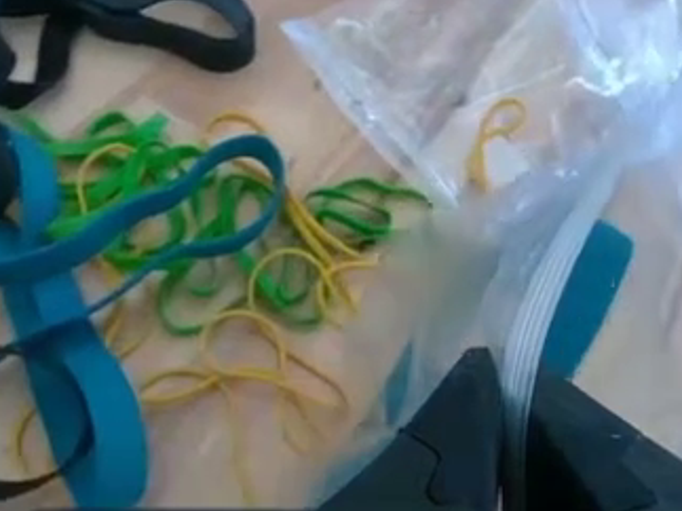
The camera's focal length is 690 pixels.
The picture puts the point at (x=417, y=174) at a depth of 0.335m.
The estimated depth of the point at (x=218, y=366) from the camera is 0.271m.
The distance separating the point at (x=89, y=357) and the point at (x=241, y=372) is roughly 0.054m.
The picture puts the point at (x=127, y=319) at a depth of 0.276m.
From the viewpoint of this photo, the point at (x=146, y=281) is 0.285m away.
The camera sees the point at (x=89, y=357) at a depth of 0.249m.
